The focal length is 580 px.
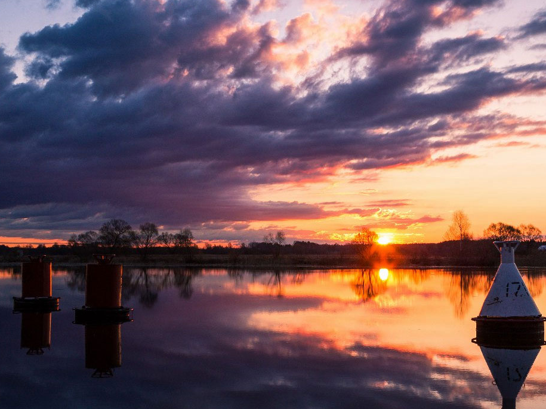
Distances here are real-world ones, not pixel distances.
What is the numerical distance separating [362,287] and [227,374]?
86.1ft

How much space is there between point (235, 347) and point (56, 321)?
862 cm

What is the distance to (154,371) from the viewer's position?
12280mm

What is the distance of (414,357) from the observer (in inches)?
536

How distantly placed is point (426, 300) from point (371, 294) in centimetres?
472

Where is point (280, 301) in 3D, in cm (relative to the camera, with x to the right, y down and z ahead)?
(34, 444, 2659)

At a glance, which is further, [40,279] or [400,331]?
[40,279]

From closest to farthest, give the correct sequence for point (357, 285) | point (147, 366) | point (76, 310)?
point (147, 366) → point (76, 310) → point (357, 285)

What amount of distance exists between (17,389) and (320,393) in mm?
5585

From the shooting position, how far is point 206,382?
1126cm

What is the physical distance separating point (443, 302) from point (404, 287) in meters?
10.5

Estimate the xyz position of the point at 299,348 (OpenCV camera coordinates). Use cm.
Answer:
(67, 367, 1487)

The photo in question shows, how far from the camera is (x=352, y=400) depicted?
9.81 m

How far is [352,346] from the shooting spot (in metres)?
15.1

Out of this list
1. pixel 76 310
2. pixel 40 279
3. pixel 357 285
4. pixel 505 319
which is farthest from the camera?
pixel 357 285

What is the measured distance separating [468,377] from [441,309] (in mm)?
12520

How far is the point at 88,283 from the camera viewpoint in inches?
761

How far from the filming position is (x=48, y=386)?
36.6 ft

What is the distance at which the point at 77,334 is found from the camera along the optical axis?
17332 mm

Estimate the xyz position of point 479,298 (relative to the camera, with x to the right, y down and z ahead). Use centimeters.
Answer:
(1000, 456, 2780)

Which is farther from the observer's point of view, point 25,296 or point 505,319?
point 25,296

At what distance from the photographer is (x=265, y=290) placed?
33.8 meters

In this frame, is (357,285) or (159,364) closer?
(159,364)
